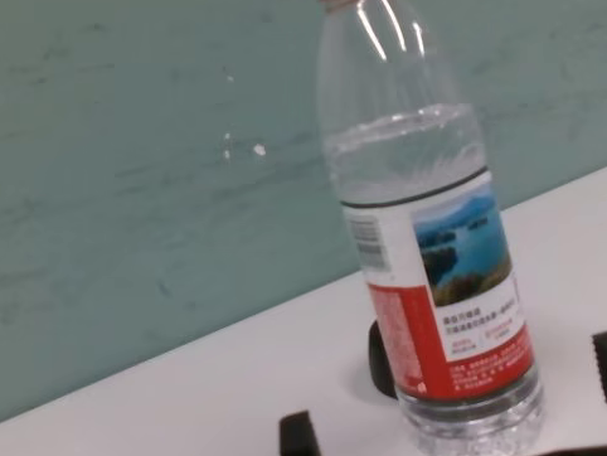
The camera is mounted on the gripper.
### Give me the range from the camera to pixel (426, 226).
around 29.7 cm

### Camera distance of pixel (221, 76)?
around 57.4 cm

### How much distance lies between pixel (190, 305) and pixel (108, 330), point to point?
around 6.5 cm

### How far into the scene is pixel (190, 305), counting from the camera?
around 58.5 cm

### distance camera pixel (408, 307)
around 31.1 cm

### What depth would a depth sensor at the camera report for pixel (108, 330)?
around 56.2 cm

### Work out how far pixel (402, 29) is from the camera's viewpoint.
around 29.8 cm

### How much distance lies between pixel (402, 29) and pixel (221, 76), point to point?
around 29.6 cm

